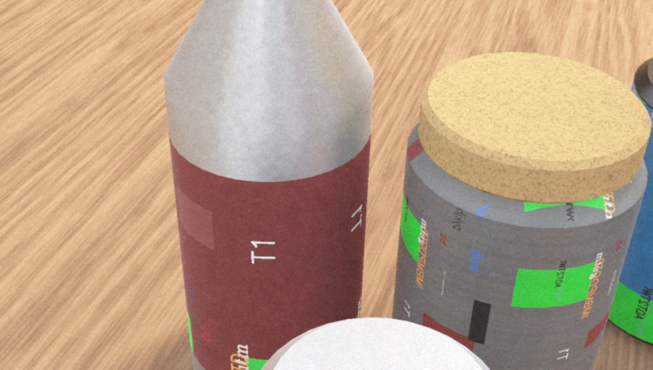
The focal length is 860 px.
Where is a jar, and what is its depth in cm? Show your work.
Position in the image: (520, 207)
Endpoints: (402, 201), (636, 222)
Size in pixels = √((636 - 402)² + (222 - 201)²) = 235 px
Physical size ≈ 7.3 cm
Distance from the camera = focal length × physical size / size in pixels = 860 × 7.3 / 235 = 26.7 cm
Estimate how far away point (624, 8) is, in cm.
64.9
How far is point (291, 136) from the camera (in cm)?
25.6
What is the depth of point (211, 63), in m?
0.256
